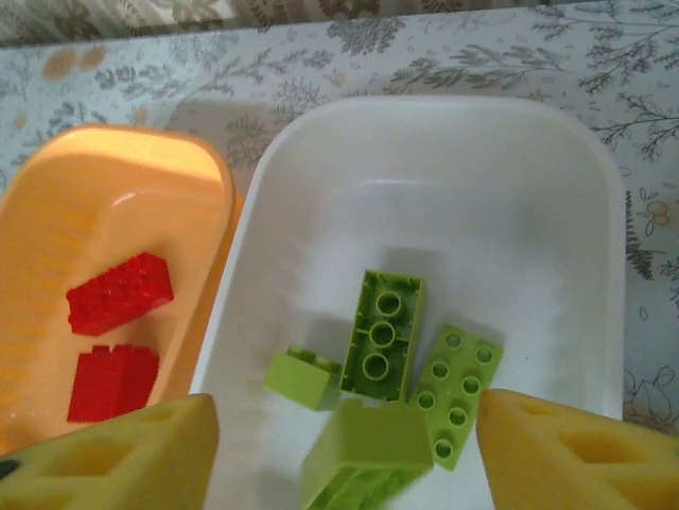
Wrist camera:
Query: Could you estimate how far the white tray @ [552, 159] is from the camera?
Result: Approximately 19.1 cm.
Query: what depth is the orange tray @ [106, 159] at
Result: The camera is 27.5 cm from the orange tray @ [106, 159].
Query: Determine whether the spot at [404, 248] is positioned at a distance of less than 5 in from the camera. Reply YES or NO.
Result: NO
